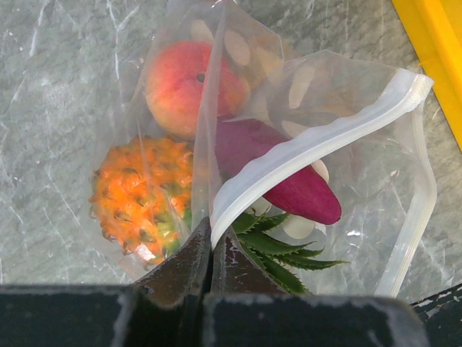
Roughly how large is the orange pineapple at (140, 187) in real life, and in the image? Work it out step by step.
True size ≈ 8.5 cm
Endpoints: (137, 251), (144, 137)
Size in pixels = √((144 − 137)² + (251 − 137)²) = 114 px
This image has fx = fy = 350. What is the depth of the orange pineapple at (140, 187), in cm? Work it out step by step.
Depth = focal length × true size / size in pixels = 350 × 8.5 / 114 = 26.1 cm
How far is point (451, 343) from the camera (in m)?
0.36
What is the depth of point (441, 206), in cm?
34.7
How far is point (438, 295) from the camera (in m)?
0.36
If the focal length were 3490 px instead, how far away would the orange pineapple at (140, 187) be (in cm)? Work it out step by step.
Depth = focal length × true size / size in pixels = 3490 × 8.5 / 114 = 260.2 cm
